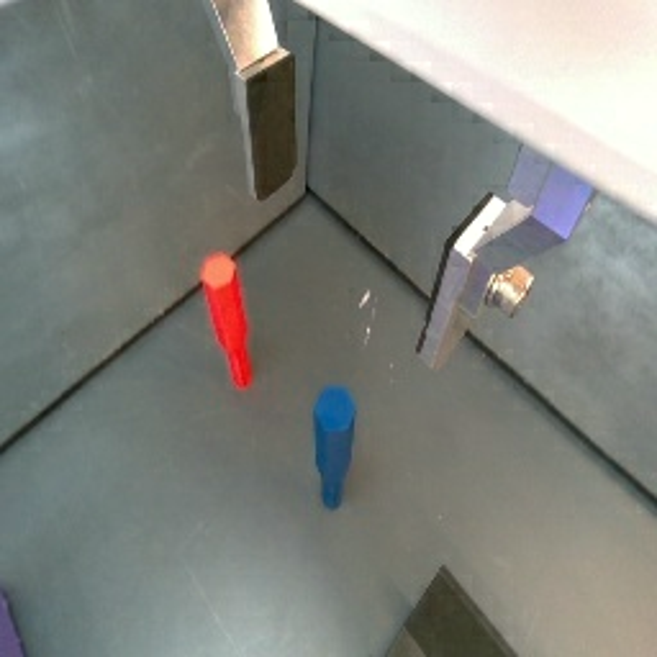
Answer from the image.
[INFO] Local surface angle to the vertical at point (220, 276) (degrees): 87
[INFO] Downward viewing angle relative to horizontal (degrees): 53
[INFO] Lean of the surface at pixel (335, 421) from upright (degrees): 87
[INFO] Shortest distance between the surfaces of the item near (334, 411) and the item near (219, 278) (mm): 83
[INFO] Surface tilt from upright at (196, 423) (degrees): 90
